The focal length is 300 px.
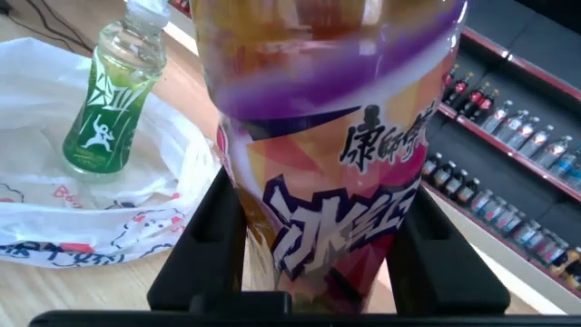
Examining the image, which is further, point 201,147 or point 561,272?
point 561,272

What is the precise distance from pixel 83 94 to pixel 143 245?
0.627ft

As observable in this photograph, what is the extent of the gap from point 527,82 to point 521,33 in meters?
0.293

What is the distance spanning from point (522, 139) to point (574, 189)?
0.341 m

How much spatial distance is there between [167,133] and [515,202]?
2.066 m

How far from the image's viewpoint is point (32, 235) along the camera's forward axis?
0.225 meters

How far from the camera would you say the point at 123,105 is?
1.014 ft

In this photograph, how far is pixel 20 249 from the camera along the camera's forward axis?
223 mm

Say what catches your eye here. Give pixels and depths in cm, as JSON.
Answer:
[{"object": "green-labelled bottle", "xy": [111, 100], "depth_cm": 30.1}, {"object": "shopping bag", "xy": [54, 218], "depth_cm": 24.0}]

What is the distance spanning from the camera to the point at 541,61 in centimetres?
160.1

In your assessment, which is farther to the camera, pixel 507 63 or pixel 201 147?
pixel 507 63

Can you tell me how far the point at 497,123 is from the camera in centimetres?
163.2

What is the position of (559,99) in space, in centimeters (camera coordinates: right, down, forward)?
(139.6, -33.5, 151.8)

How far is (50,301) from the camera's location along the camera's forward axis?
226 mm

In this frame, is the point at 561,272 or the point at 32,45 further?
the point at 561,272

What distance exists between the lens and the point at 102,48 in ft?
0.915

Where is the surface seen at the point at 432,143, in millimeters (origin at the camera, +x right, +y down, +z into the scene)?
(905, -133, 1865)

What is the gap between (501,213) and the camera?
1.680 m
